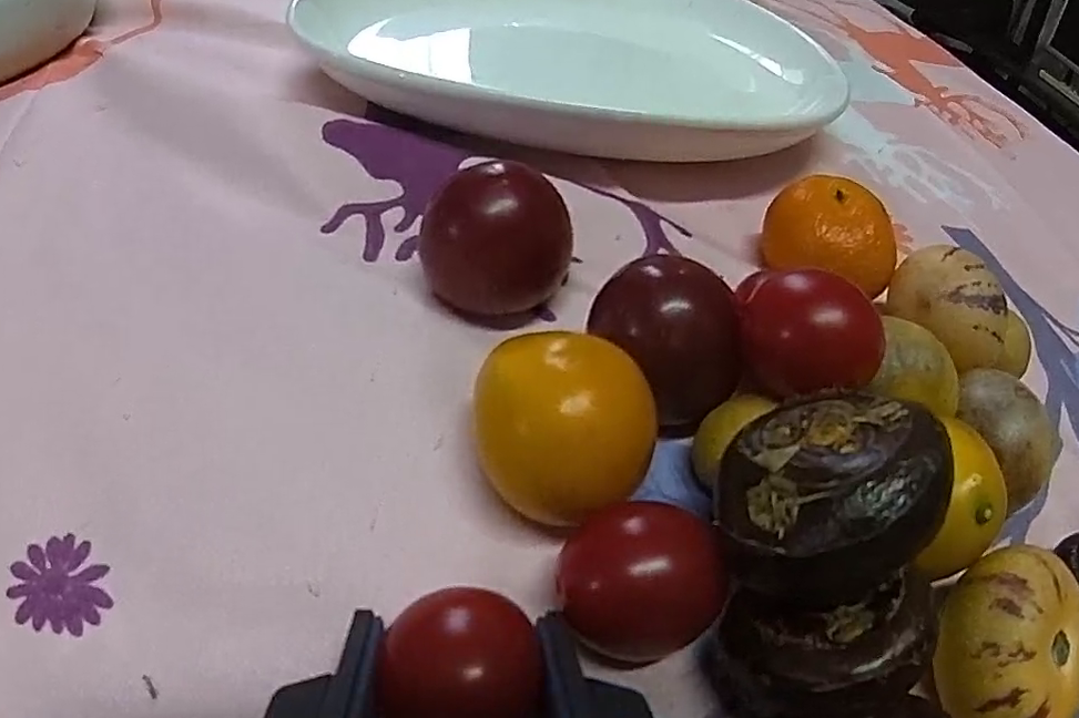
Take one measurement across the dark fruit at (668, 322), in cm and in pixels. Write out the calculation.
Actual size ≈ 3.7 cm
Edge pixels: (625, 266), (726, 397)
Size in the image = √((726 - 625)² + (397 - 266)²) = 165 px
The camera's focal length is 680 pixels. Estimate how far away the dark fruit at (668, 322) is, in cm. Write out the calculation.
Distance from the camera = focal length × actual size / size in the image = 680 × 3.7 / 165 = 15.2 cm
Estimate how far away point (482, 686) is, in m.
0.10
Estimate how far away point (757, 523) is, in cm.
10.1
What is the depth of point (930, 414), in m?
0.10
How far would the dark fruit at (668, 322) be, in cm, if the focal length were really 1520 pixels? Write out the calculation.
Distance from the camera = focal length × actual size / size in the image = 1520 × 3.7 / 165 = 34.1 cm
